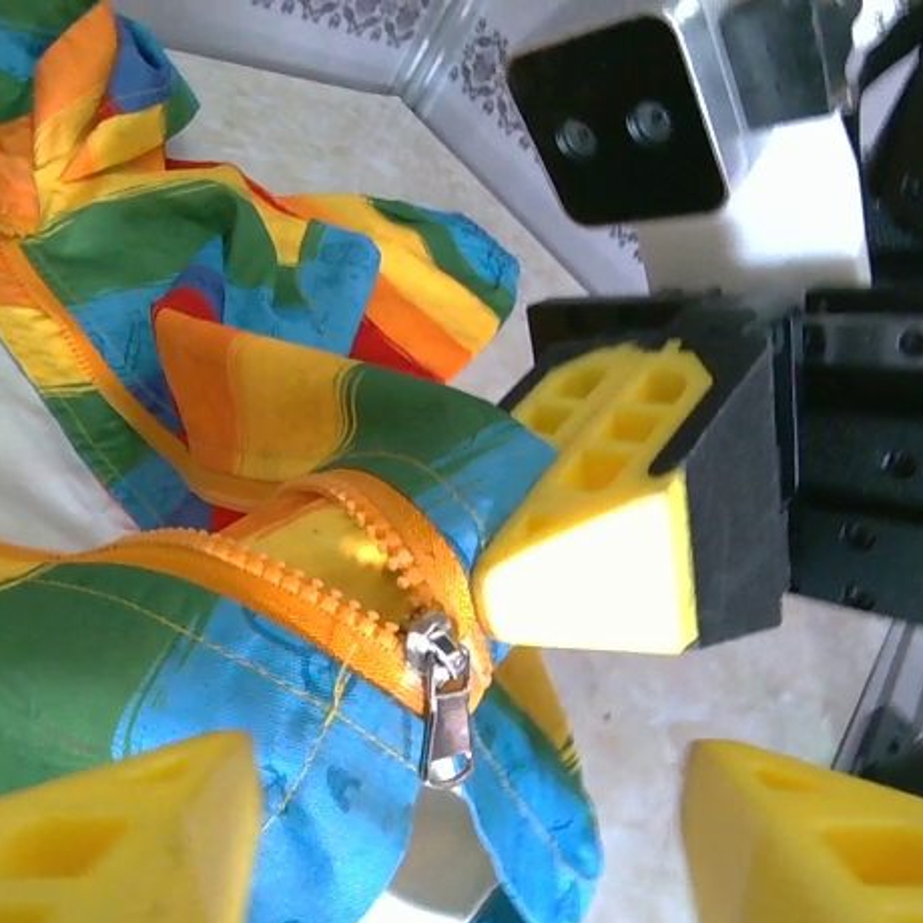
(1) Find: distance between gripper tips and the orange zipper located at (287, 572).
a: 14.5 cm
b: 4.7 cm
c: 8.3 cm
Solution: b
